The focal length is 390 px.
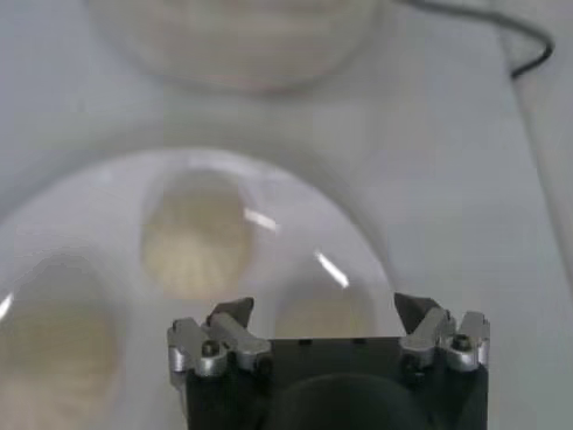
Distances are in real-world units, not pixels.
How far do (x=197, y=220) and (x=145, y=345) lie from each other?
0.321 feet

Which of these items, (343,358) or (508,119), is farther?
(508,119)

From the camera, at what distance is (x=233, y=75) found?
0.36 meters

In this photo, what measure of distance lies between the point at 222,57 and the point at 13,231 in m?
0.22

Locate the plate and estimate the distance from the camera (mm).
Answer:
(92,186), 289 mm

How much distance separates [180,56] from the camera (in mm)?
356

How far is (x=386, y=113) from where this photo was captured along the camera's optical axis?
1.235 ft

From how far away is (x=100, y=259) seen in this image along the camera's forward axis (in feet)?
0.95

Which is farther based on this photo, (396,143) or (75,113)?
(396,143)

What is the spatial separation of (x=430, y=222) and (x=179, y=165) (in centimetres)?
22.4

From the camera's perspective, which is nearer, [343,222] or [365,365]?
[365,365]

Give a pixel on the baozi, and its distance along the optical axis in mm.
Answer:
(197, 240), 304 mm

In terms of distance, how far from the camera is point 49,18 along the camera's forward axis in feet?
1.16

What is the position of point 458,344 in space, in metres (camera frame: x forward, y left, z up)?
(0.146, -0.068, -0.051)

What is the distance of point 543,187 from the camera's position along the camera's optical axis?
0.37 m

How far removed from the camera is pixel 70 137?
32.4 cm

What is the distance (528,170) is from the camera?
38.1 cm

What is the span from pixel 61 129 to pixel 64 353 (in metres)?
0.18

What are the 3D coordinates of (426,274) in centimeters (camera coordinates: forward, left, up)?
(33.0, -12.4, -5.2)
